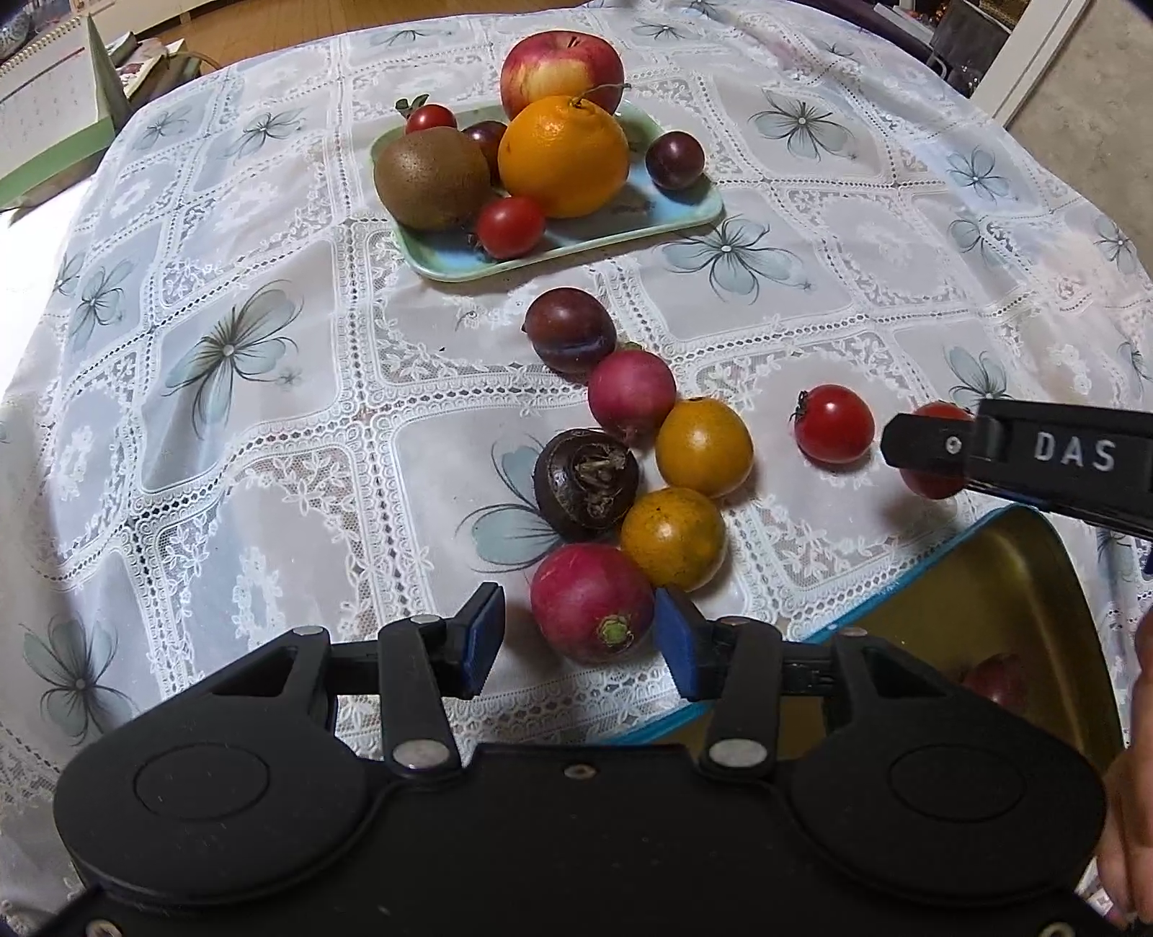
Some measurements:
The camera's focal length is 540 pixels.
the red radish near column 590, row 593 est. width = 36mm.
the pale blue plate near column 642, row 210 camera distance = 283mm.
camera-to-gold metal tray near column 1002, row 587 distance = 208mm.
